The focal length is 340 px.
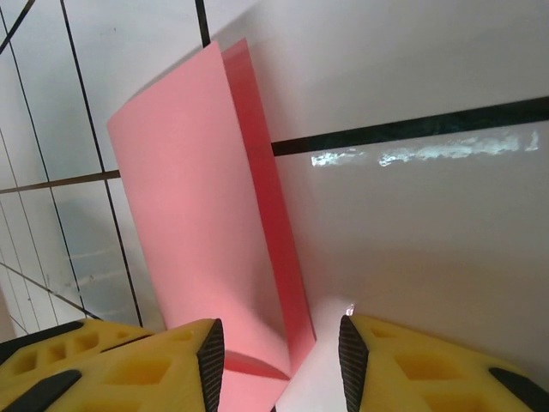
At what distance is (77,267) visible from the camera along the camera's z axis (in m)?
0.248

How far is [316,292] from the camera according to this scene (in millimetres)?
99

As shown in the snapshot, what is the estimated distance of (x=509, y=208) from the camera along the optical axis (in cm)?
6.3

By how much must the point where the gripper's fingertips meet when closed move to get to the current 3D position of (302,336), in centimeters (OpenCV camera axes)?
(0.7, 0.5, 1.2)

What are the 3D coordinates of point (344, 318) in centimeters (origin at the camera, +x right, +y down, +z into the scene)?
(1.8, 2.8, 8.7)

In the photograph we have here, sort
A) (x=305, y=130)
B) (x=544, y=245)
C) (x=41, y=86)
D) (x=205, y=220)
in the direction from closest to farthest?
(x=544, y=245)
(x=305, y=130)
(x=205, y=220)
(x=41, y=86)

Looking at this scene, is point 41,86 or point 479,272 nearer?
point 479,272

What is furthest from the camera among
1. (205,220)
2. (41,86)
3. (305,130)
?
(41,86)

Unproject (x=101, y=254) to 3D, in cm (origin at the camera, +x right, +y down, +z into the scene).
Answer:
(-10.7, 2.8, 20.9)

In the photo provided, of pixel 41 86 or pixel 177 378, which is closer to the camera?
pixel 177 378

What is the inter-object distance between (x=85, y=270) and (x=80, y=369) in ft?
0.650

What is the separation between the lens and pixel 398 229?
7.8 centimetres

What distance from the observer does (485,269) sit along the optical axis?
0.068m

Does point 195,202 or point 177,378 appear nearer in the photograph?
point 177,378

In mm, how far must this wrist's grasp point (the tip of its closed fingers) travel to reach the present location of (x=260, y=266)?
22

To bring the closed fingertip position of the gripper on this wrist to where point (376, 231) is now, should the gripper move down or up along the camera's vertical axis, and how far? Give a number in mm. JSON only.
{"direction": "up", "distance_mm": 29}

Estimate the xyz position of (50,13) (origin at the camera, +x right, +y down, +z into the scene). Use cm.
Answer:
(-11.6, -10.2, 17.4)

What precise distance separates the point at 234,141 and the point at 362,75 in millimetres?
42

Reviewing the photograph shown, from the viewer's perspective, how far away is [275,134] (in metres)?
0.095

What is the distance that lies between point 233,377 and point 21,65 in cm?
24.0

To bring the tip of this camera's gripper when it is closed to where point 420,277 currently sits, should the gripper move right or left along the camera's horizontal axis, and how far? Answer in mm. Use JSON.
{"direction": "right", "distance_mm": 32}

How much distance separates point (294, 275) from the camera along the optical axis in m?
0.102

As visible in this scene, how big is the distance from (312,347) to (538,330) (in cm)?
6.0

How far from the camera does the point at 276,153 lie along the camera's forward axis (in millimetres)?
97

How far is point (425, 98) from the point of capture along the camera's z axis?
2.67 inches

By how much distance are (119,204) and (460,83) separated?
6.32 inches

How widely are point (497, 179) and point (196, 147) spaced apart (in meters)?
0.086
